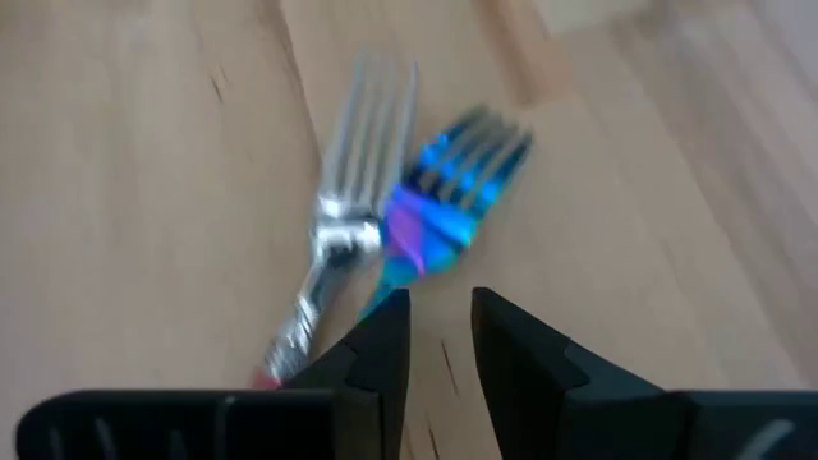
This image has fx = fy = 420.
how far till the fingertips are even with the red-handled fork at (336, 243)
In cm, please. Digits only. 1.8
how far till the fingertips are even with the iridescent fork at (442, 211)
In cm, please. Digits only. 1.5
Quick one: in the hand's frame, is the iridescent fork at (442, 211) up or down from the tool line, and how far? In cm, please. 2.1 up
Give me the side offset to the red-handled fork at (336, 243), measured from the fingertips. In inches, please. 1.2 to the left
